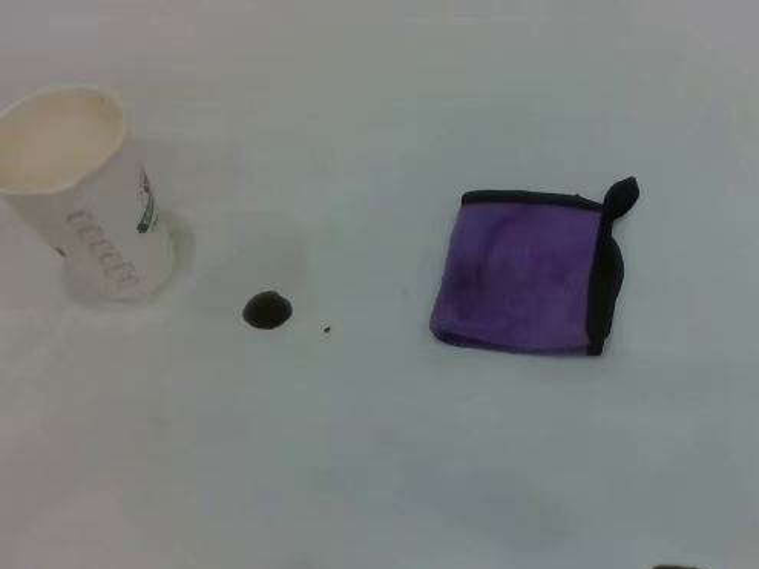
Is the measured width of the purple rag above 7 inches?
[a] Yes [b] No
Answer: [b] No
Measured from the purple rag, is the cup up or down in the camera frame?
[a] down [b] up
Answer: [b] up
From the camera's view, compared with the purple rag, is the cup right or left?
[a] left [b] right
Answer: [a] left
